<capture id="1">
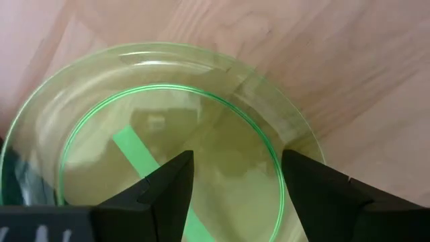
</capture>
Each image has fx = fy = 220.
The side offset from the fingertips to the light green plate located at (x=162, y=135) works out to 1.6 inches left.
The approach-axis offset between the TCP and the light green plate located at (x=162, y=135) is 0.7 inches.
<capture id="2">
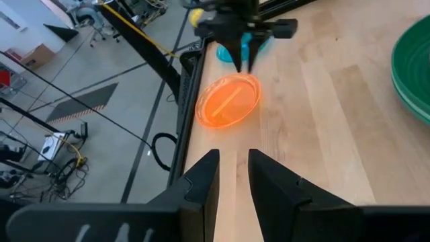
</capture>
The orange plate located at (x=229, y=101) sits 19.7 inches from the camera.
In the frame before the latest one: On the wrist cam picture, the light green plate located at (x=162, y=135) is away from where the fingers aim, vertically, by 0.2 inches up.
